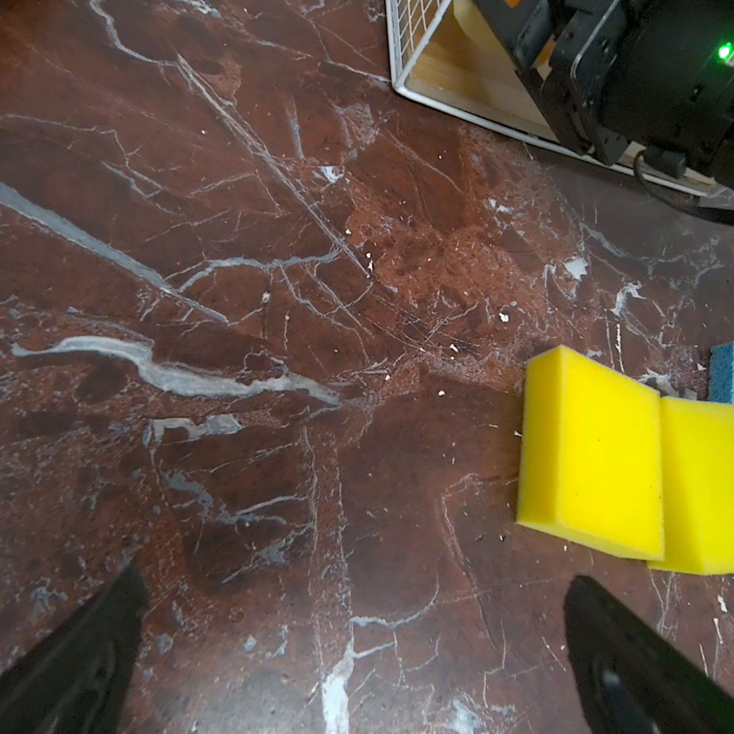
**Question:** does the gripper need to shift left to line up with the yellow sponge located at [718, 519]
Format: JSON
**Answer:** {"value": false}

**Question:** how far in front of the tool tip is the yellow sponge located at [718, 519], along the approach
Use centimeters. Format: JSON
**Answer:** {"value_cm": 10.7}

